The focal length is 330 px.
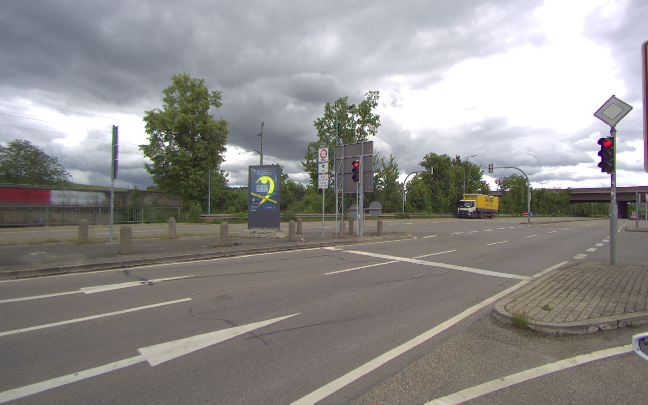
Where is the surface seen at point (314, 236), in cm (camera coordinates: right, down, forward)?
(-49, 119, 1328)

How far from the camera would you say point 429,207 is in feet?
173

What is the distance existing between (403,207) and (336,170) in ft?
108

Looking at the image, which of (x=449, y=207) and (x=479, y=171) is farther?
(x=479, y=171)

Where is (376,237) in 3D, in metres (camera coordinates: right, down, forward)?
(2.19, 1.34, 14.44)

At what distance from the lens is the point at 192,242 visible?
1042 cm

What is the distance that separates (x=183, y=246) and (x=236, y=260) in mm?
2167

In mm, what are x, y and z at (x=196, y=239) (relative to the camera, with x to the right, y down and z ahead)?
(-4400, 1125, 11227)

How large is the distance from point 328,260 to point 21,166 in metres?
48.0

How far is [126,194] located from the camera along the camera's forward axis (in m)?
26.2

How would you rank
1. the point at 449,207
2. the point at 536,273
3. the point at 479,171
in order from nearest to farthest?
the point at 536,273, the point at 449,207, the point at 479,171

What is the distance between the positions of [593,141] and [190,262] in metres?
11.0

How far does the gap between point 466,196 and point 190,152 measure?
1921 inches

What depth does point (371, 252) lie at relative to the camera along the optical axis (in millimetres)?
10155

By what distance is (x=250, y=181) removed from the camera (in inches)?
566

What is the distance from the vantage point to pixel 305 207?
3255 centimetres

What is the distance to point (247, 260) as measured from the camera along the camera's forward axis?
844 centimetres

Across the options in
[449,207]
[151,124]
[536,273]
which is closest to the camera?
[536,273]

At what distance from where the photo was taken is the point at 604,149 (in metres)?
8.79

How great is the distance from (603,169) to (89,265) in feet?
42.0

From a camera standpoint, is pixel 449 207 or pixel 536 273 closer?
pixel 536 273

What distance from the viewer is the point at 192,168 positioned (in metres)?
24.0
